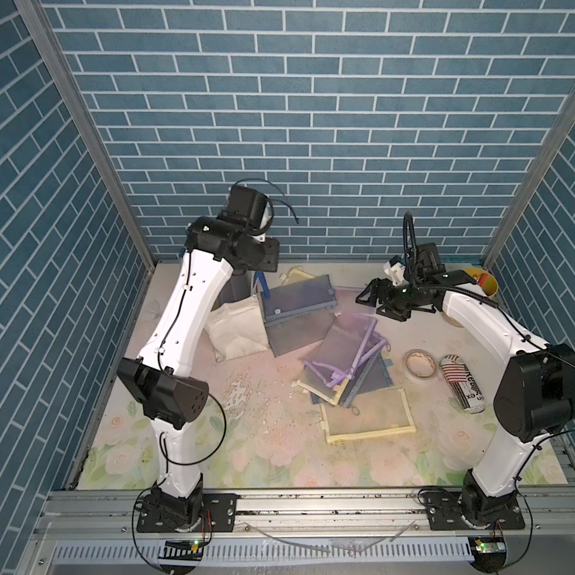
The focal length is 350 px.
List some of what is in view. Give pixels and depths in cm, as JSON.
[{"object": "aluminium front rail", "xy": [88, 515], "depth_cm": 75.9}, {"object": "striped flag drink can", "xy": [458, 375], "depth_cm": 92.7}]
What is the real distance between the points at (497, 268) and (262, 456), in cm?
98.8
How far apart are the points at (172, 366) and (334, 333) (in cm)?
60.8
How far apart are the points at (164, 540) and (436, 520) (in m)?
0.57
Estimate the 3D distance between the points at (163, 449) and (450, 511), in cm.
60.4
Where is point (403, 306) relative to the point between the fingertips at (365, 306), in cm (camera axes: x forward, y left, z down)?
-10.7, -6.7, -0.3
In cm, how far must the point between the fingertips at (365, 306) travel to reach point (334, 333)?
16.8
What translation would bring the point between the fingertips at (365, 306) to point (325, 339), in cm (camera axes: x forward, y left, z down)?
10.5, 9.7, 9.8
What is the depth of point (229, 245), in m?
0.53
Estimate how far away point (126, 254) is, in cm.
111.8
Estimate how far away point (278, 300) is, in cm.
114.2
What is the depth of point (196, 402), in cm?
53.5
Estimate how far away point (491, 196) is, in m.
1.08
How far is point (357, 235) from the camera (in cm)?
118.5
